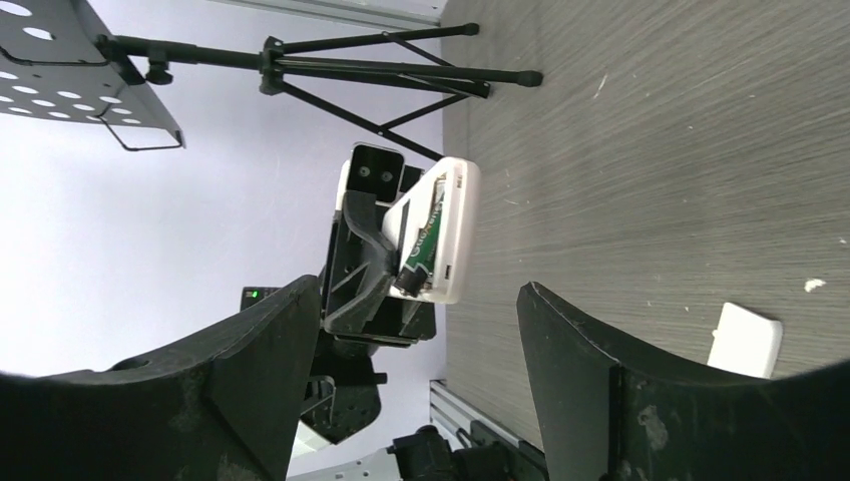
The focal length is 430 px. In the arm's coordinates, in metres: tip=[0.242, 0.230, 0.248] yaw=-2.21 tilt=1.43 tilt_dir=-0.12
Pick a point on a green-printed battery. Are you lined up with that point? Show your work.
Green-printed battery: at (425, 235)
Going straight down, the gripper lands at: (462, 291)
Gap right in the image: about -0.011 m
Gap up in the image: about 0.022 m
Image right, in the arm's axes = (cos(yaw), sin(yaw)) = (cos(-2.21), sin(-2.21)) = (-0.597, -0.803)
Image up, in the arm's axes = (-sin(yaw), cos(yaw)) = (0.803, -0.597)
Move = gap right * image right + gap up * image up = -0.011 * (-0.597, -0.803) + 0.022 * (0.803, -0.597) = (0.024, -0.004) m
Goal = tip + move = (0.242, 0.230) + (0.024, -0.004) = (0.266, 0.226) m
Distance to move = sqrt(0.024^2 + (-0.004)^2) = 0.024 m
Lined up (within 0.02 m)? 0.024 >= 0.02, so no
